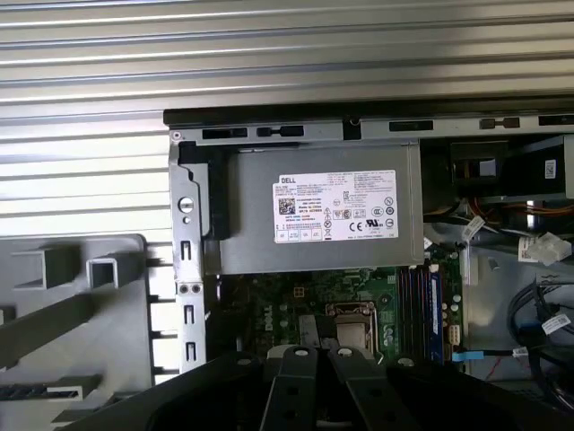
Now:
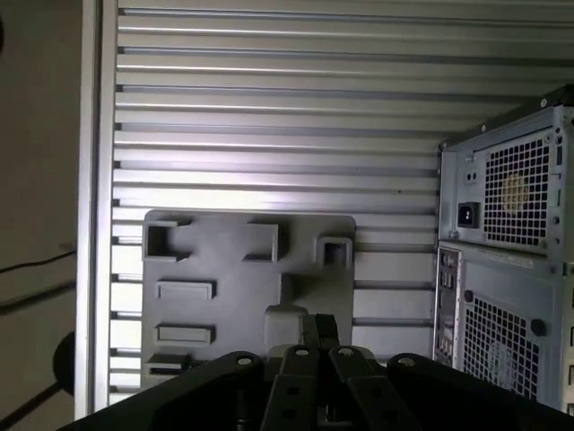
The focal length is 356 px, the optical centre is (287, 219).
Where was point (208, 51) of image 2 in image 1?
out of view
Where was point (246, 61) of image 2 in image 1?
[25, 92]
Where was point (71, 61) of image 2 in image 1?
out of view
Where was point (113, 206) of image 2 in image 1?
out of view
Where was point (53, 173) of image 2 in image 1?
out of view
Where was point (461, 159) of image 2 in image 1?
hidden
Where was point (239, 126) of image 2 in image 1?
[24, 155]
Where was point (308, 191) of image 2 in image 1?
[96, 213]
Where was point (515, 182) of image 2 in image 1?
hidden
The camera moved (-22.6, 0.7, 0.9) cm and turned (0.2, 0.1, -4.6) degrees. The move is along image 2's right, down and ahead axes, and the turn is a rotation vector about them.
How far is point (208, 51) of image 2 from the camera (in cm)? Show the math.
Match in image 1: out of view, so can't triangulate
Estimated depth: about 36.5 cm
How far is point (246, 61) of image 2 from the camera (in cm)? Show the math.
Match in image 1: (25, 92)
Lens distortion: small
Corrected for the turn = (25, 92) rotated by (-0.2, -0.1, 4.6) degrees = (35, 73)
Disparity in x = 35 - 246 = -211 px
Pixels from centre = 35 - 287 = -252 px
Depth = (focal length * move right - pixels from centre * move ahead) / disparity = (356 * (-22.6) - (-252) * 0.9) / (-211) = (-8045.6 - (-226.8)) / (-211) = -7818.8 / (-211) = 37.1 cm
